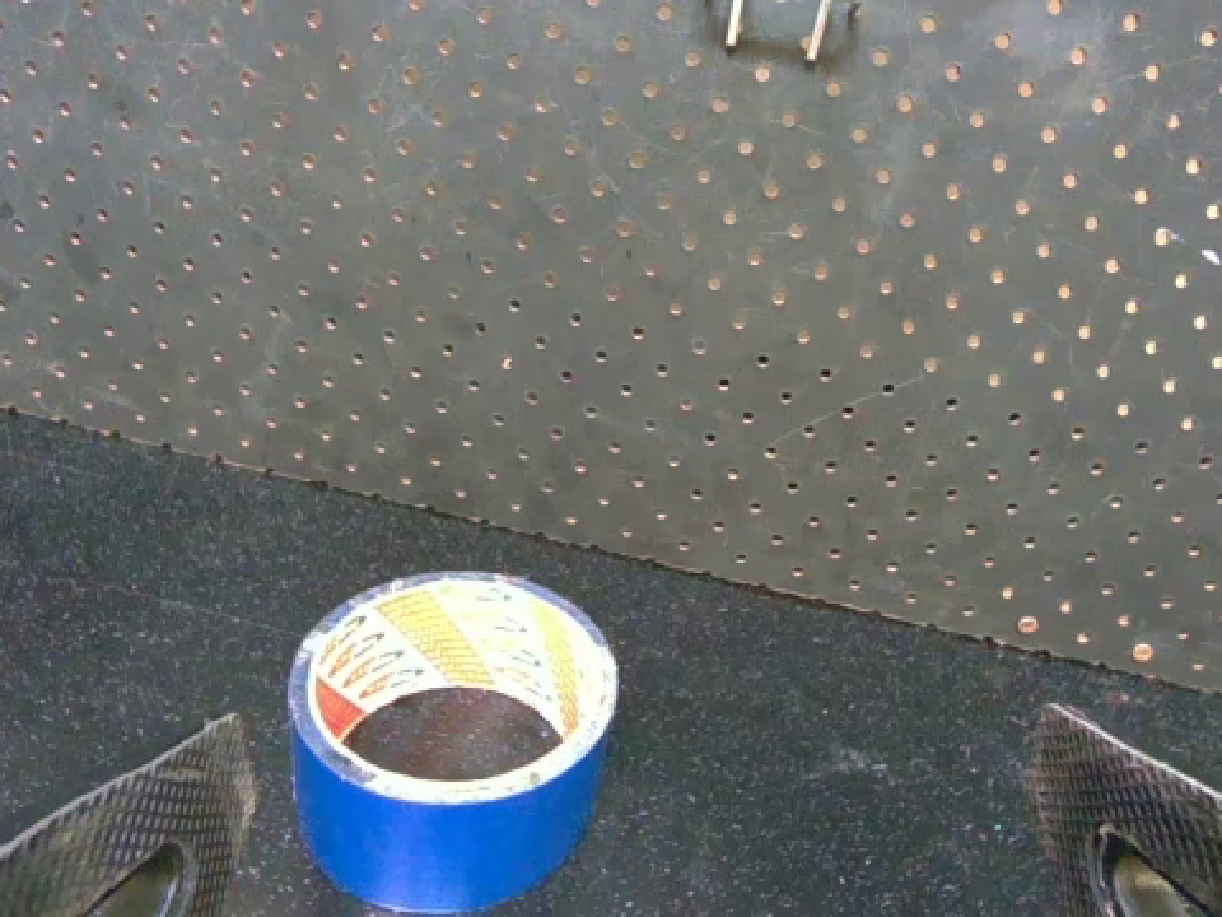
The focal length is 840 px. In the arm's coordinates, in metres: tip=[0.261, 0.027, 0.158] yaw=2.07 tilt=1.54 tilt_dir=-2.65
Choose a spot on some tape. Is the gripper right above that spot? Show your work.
Tape: pixel (451, 739)
Spot straight below the gripper: below the image
Offset right in the image ≈ -0.040 m
Offset up in the image ≈ 0.122 m
Image right, in the arm's axes = (cos(yaw), sin(yaw)) = (cos(2.07), sin(2.07)) = (-0.479, 0.878)
Image up, in the arm's axes = (-sin(yaw), cos(yaw)) = (-0.878, -0.479)
Move = offset right × image right + offset up × image up = -0.040 × (-0.479, 0.878) + 0.122 × (-0.878, -0.479) = (-0.088, -0.094) m
New position = tip + move = (0.261, 0.027) + (-0.088, -0.094) = (0.173, -0.067) m
Length of the move = √((-0.088)² + (-0.094)²) = 0.129 m
Lined up (within 0.02 m)? 0.129 ≥ 0.02, so no
